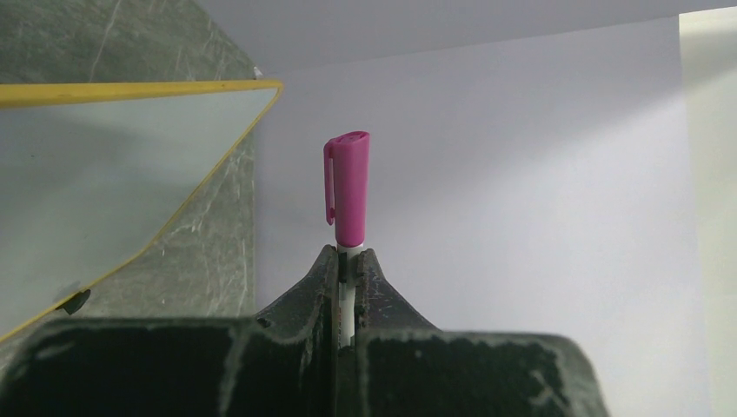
The surface at (607,253) is at a depth of 702 millimetres.
The surface at (666,171) and the surface at (209,215) are 835 millimetres apart.
The depth of the surface at (405,232) is 783 millimetres.
In the real scene, the surface at (707,22) and the surface at (219,268) are separated by 1035 millimetres, point to point.
Along the camera's viewing axis, the surface at (228,190) is 699 millimetres out.
